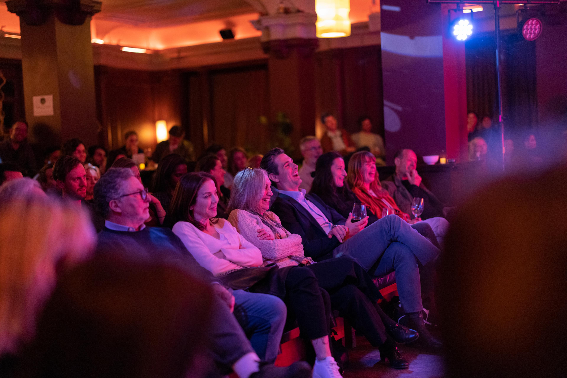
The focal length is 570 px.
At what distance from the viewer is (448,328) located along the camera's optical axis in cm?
56

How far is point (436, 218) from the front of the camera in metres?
4.21

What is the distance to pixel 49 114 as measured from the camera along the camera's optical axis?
21.0 feet

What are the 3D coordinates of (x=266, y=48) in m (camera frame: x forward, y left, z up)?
(9.05, 0.27, 2.25)

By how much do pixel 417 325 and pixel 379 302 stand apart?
0.41 metres

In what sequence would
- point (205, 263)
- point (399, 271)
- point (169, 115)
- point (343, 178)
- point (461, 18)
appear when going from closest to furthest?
point (205, 263), point (399, 271), point (343, 178), point (461, 18), point (169, 115)

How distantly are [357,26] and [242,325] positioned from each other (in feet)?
26.7

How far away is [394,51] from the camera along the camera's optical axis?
5645 mm

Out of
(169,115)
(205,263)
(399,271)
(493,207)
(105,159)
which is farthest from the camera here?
(169,115)

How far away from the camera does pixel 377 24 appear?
940 centimetres

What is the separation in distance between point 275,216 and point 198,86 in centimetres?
934

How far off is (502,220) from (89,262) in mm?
1081

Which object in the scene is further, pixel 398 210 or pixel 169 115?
pixel 169 115

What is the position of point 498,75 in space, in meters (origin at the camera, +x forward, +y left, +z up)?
(4.71, -1.78, 0.94)

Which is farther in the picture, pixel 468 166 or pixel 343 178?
pixel 468 166

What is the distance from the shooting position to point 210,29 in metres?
11.3

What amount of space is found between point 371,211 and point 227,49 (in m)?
7.93

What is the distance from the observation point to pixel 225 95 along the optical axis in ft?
39.5

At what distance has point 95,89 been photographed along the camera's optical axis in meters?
9.57

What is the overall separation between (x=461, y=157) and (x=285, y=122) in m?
3.59

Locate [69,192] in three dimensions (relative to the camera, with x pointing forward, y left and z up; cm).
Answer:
(353, 133, -2)

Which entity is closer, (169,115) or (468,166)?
(468,166)

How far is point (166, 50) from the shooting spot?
38.8 ft
